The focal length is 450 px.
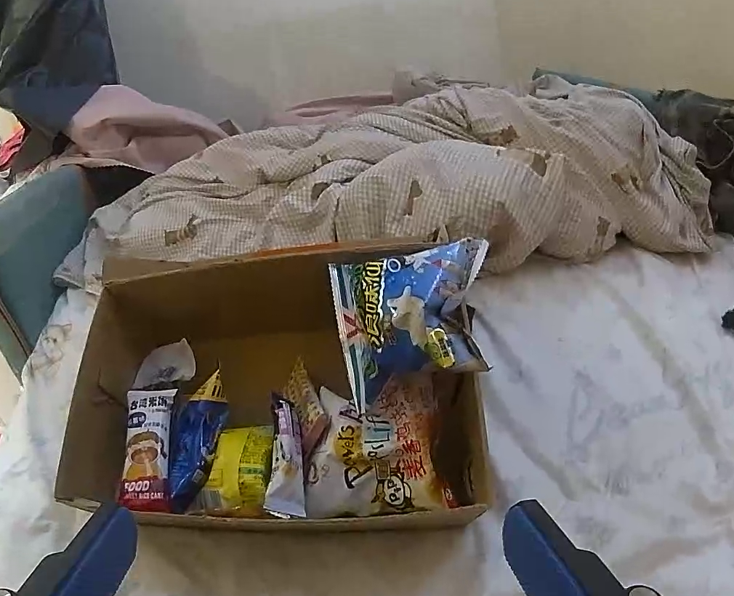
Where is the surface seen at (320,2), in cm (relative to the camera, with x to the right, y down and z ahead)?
(-14.1, -116.4, 146.3)

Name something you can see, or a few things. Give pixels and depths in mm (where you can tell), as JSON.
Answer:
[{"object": "blue bag", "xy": [402, 309], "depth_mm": 254}, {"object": "cardboard box", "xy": [264, 519]}]

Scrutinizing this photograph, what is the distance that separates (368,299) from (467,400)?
0.296 ft

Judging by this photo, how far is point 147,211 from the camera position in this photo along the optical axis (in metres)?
0.752

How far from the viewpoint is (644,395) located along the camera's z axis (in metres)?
0.355

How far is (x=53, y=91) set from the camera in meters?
0.797

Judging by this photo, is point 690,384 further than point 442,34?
No

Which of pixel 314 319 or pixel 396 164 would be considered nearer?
pixel 314 319

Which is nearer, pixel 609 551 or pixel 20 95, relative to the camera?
pixel 609 551

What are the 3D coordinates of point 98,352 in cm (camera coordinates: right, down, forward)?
(-21.2, 3.6, 30.8)

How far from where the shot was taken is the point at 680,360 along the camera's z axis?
37.8cm

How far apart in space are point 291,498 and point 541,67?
180.0 centimetres

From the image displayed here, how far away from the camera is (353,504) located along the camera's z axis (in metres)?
0.274

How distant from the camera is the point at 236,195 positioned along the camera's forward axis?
30.26 inches

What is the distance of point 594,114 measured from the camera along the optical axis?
629mm

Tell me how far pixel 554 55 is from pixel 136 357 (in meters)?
1.727

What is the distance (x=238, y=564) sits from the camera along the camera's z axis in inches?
10.56

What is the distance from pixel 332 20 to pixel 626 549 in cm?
181.0
